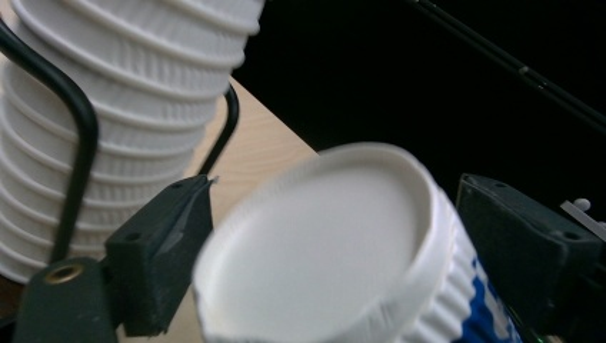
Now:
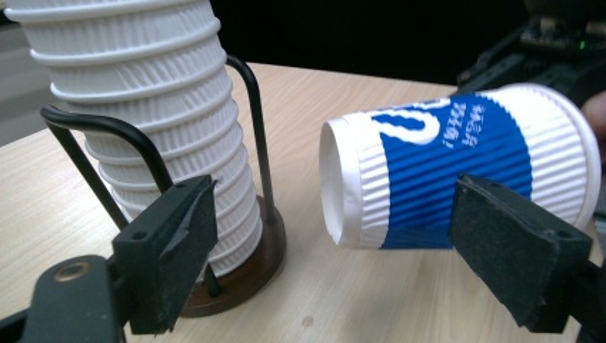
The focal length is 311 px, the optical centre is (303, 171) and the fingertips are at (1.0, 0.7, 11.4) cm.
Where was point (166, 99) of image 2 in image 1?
[146, 97]
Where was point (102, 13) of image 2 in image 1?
out of view
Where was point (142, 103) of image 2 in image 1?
[117, 86]
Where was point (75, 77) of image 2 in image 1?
[57, 11]
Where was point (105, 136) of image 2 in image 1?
[42, 86]
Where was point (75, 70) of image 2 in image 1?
[64, 6]
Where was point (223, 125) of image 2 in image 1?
[182, 147]
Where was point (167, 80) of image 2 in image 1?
[163, 83]
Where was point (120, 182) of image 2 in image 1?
[19, 137]
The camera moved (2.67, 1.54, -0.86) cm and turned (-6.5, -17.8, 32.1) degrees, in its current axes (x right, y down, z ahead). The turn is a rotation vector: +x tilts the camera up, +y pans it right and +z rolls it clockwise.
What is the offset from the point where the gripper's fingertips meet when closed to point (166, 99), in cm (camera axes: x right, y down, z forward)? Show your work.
In image 1: (146, 97)
Lens distortion: small
With the camera's turn undone = (146, 97) rotated by (6.5, 17.8, -32.1) degrees = (226, 133)
Shift in x = 226 − 166 = 60 px
Pixels from centre = 226 − 303 = -77 px
Depth = (focal length × move right − pixels from centre × move ahead) / shift = (311 × 2.67 − (-77) × (-0.86)) / 60 = (830.37 − 66.22) / 60 = 764.15 / 60 = 12.7 cm
Right of the camera = (x − centre x) × depth / focal length = (166 − 303) × 12.7 / 311 = -5.6 cm
Down from the camera = (y − centre y) × depth / focal length = (99 − 171) × 12.7 / 311 = -2.9 cm
Offset = (right, down, depth) − fingertips = (-5.6, -2.9, 12.7) − (1.0, 0.7, 11.4) = (-6.6, -3.6, 1.3) cm
Would the fingertips close on that exact spot? no
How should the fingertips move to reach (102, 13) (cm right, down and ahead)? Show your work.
In image 1: out of view, so can't triangulate
Depth ≈ 10.5 cm
Right of the camera = (x − centre x) × depth / focal length = (102 − 303) × 10.5 / 311 = -6.8 cm
Down from the camera = (y − centre y) × depth / focal length = (13 − 171) × 10.5 / 311 = -5.3 cm
Offset = (right, down, depth) − fingertips = (-6.8, -5.3, 10.5) − (1.0, 0.7, 11.4) = (-7.8, -6.0, -0.9) cm
Would the fingertips close on that exact spot? no
